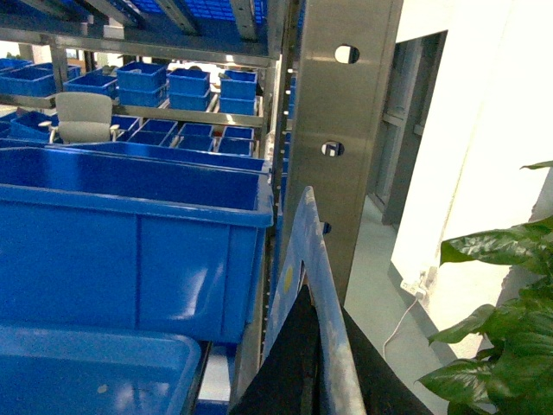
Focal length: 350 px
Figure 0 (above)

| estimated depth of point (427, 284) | 173.8 cm |
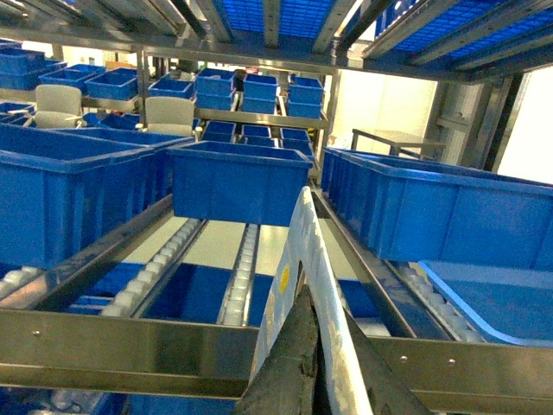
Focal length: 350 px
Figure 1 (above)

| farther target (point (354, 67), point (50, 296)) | point (354, 67) |
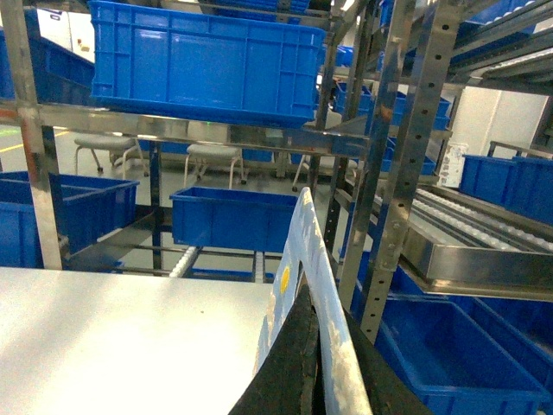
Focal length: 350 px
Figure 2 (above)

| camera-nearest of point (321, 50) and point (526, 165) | point (321, 50) |
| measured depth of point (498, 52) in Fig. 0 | 130.5 cm |
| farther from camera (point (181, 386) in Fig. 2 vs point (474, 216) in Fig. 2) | point (474, 216) in Fig. 2 |
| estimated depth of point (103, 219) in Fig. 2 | 114.8 cm |
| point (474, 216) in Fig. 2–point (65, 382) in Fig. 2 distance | 114.0 cm |
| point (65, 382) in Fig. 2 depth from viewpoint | 50.3 cm |
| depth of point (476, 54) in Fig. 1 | 100.1 cm |
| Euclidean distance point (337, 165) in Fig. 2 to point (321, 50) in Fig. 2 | 69.4 cm |
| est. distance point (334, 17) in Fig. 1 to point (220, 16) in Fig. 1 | 28.5 cm |
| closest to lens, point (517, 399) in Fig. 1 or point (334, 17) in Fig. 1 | point (517, 399) in Fig. 1 |
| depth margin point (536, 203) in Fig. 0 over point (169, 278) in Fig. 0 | 73.7 cm |
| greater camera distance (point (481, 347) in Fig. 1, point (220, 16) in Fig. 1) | point (220, 16) in Fig. 1 |
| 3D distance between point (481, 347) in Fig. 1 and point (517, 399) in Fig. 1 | 7.5 cm |
